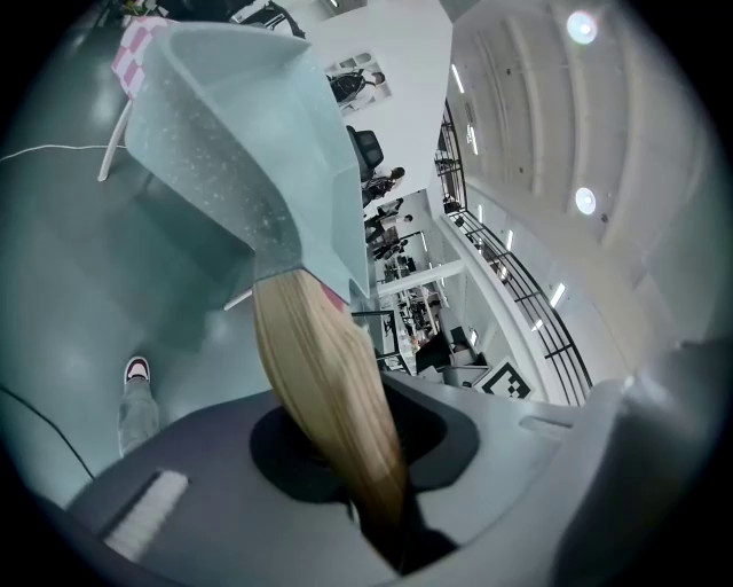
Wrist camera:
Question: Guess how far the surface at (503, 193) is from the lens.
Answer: ~5.00 m

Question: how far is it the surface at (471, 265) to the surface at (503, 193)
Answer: ~4.22 m

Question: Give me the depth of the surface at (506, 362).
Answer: ~0.18 m

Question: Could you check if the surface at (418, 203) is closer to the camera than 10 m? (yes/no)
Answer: yes

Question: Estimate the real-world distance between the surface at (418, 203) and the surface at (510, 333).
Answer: ~5.56 m

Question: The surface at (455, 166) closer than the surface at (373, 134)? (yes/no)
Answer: no

